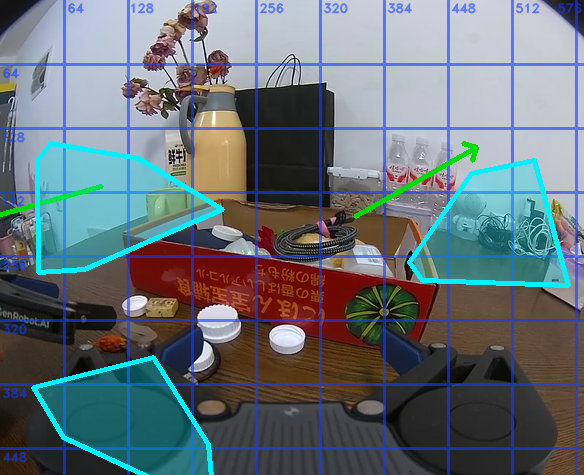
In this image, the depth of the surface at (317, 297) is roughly 22 cm.
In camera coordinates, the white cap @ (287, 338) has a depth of 22 cm.
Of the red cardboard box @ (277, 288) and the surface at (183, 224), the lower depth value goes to the red cardboard box @ (277, 288).
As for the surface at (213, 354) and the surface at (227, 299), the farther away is the surface at (227, 299).
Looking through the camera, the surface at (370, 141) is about 63 cm away.
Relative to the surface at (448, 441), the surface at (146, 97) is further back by 48 cm.
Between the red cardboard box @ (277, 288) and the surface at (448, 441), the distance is 19 cm.
